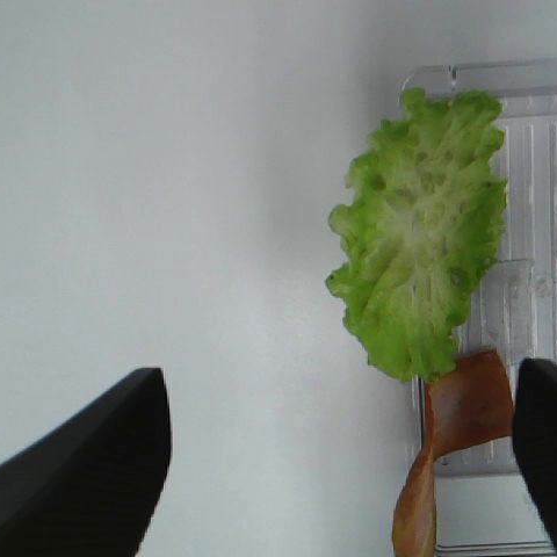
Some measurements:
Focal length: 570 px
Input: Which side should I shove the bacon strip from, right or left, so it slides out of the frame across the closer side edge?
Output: left
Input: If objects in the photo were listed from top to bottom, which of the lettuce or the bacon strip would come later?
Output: the bacon strip
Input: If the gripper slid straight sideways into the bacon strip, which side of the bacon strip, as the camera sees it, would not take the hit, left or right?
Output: right
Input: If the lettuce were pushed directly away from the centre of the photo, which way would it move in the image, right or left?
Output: right
